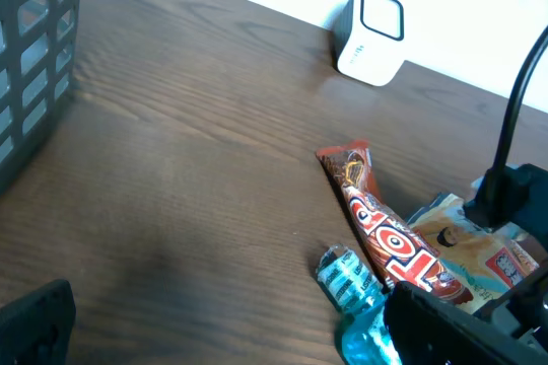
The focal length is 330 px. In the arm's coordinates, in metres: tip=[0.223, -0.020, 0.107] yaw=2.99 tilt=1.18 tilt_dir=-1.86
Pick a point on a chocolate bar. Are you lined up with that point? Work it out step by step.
Chocolate bar: pixel (389, 238)
Going straight down, the gripper lands: below the image
Offset right in the image ≈ 0.167 m
Offset up in the image ≈ 0.100 m
Image right, in the arm's axes = (cos(yaw), sin(yaw)) = (cos(2.99), sin(2.99)) = (-0.989, 0.151)
Image up, in the arm's axes = (-sin(yaw), cos(yaw)) = (-0.151, -0.989)
Move = offset right × image right + offset up × image up = 0.167 × (-0.989, 0.151) + 0.100 × (-0.151, -0.989) = (-0.180, -0.074) m
New position = tip + move = (0.223, -0.020) + (-0.180, -0.074) = (0.043, -0.094) m
Length of the move = √((-0.180)² + (-0.074)²) = 0.195 m
Lined up (within 0.02 m)? 0.195 ≥ 0.02, so no
